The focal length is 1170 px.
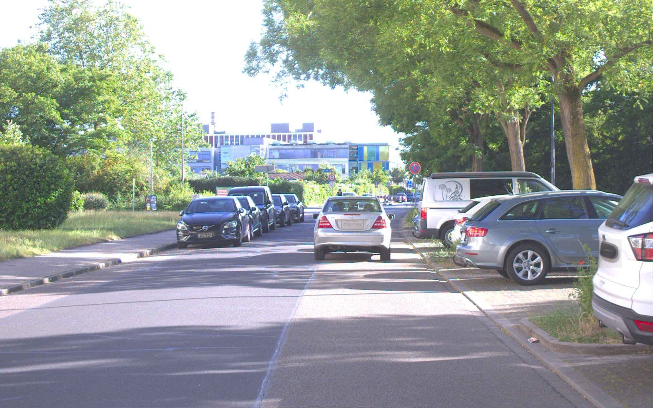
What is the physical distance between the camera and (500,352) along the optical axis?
1092 centimetres

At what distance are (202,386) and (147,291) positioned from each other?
8.61 m

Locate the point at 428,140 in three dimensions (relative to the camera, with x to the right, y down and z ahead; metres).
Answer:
(5.79, -3.26, 64.55)

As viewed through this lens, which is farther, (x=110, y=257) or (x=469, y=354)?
(x=110, y=257)

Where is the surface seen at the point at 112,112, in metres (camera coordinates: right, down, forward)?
(-13.78, -5.68, 75.70)

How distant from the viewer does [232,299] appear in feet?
52.2

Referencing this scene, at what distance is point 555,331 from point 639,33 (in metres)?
16.8

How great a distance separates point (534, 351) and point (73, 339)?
4509mm

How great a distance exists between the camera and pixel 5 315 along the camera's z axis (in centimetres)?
1430

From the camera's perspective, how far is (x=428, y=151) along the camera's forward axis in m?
65.4

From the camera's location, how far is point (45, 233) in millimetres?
30911

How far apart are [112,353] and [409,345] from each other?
286 cm

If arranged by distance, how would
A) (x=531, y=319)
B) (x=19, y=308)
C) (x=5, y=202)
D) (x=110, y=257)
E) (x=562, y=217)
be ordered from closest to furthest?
(x=531, y=319) → (x=19, y=308) → (x=562, y=217) → (x=110, y=257) → (x=5, y=202)

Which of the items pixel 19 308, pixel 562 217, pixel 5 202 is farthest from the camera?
pixel 5 202

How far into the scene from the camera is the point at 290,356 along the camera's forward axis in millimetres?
10534

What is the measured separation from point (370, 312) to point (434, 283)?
17.0 ft

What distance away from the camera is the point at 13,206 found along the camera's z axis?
3493 cm

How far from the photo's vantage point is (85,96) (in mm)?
75754

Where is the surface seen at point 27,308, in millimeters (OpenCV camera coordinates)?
(-3876, 1404, 15219)

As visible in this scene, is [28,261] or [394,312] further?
[28,261]

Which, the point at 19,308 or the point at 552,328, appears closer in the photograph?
the point at 552,328

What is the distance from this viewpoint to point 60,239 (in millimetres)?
29623

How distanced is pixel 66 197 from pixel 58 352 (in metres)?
25.9
